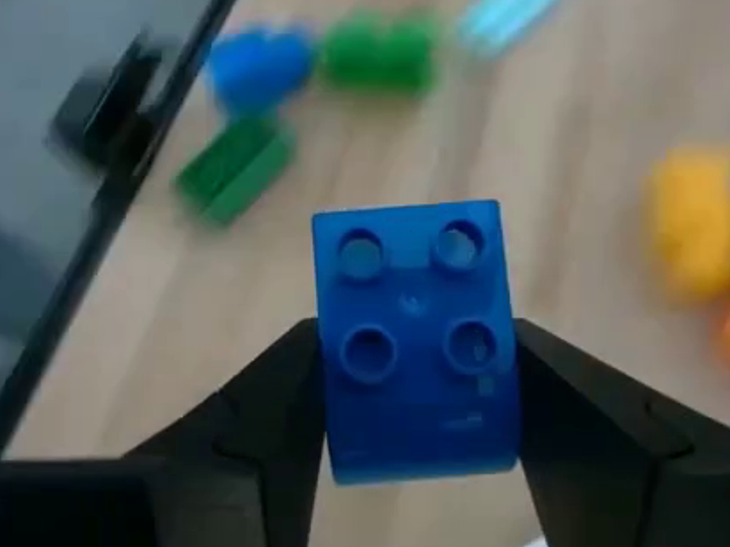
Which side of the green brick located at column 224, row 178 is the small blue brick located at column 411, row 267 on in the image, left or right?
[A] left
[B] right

[B] right

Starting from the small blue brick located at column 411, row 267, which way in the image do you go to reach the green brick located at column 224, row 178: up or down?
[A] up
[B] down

[A] up

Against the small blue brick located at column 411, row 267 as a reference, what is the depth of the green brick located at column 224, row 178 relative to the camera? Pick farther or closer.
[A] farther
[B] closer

[A] farther

